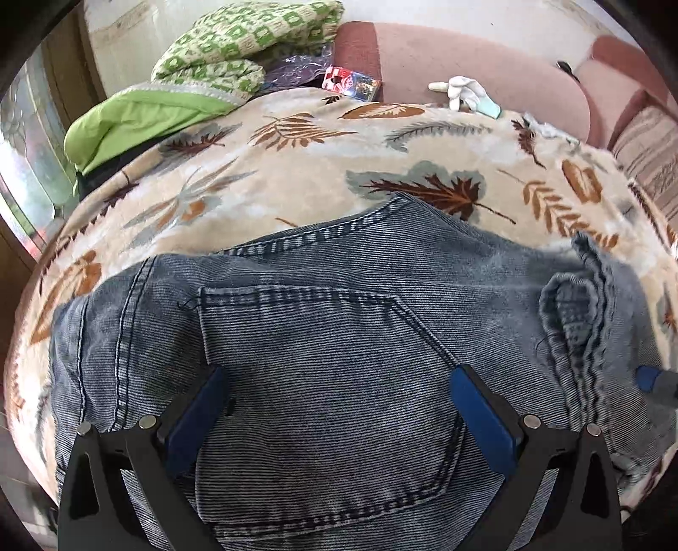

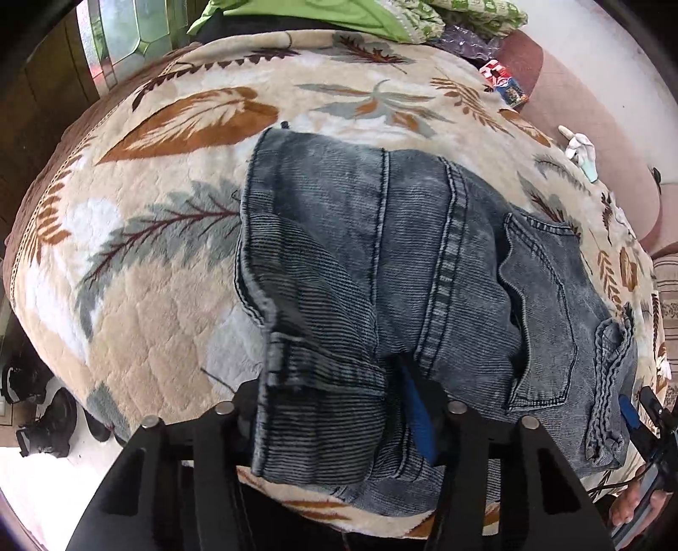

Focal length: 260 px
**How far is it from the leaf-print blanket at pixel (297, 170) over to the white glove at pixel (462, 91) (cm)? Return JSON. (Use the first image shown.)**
{"result_cm": 44}

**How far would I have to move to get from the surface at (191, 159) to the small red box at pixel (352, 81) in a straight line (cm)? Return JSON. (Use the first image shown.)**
{"result_cm": 36}

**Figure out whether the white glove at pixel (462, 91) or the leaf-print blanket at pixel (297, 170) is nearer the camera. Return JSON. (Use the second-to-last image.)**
{"result": "leaf-print blanket"}

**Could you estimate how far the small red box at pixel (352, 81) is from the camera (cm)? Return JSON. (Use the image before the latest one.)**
{"result_cm": 41}

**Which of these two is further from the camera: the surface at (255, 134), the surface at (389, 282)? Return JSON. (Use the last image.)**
{"result": "surface at (255, 134)"}

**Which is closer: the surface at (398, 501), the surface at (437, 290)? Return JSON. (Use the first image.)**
{"result": "surface at (398, 501)"}

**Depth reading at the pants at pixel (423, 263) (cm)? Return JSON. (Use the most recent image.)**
{"result_cm": 11}

